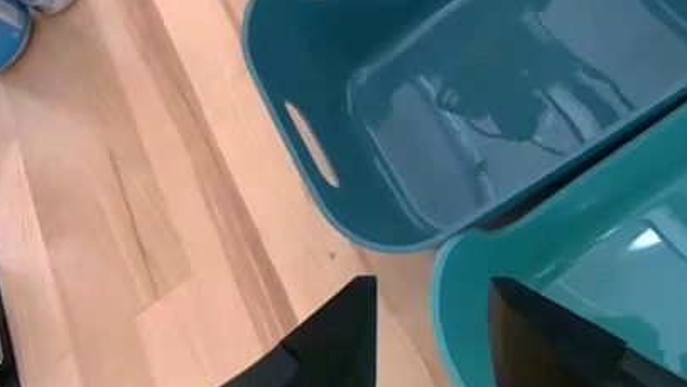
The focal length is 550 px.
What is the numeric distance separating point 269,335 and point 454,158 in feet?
0.43

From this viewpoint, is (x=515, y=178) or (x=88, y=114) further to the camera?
(x=88, y=114)

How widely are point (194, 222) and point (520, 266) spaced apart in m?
0.19

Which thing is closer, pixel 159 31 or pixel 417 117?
pixel 417 117

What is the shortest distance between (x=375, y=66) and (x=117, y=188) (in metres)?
0.18

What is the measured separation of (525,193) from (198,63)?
0.25m

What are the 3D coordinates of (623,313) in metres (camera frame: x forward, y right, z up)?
(0.219, 0.117, -0.050)

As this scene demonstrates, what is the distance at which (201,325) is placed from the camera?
305 mm

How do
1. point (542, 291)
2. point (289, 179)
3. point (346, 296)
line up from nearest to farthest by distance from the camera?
1. point (346, 296)
2. point (542, 291)
3. point (289, 179)

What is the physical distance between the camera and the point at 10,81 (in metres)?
0.43

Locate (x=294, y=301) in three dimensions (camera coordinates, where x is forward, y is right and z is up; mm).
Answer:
(286, -25, -56)

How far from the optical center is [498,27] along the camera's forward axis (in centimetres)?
27.5

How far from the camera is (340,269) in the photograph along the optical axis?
0.919ft

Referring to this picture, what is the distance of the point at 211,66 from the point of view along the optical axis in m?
0.35

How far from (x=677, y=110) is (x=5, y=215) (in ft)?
1.34

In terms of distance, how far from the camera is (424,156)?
275mm

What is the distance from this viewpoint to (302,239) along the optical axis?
0.29m

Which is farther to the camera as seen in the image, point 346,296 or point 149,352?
point 149,352

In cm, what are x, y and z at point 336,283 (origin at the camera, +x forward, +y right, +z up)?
(27.9, -0.3, -4.6)

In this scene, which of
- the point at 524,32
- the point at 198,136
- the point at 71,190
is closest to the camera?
the point at 524,32

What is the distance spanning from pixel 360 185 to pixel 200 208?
117mm

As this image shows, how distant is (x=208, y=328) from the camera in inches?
11.92

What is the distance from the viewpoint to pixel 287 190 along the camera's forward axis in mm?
305
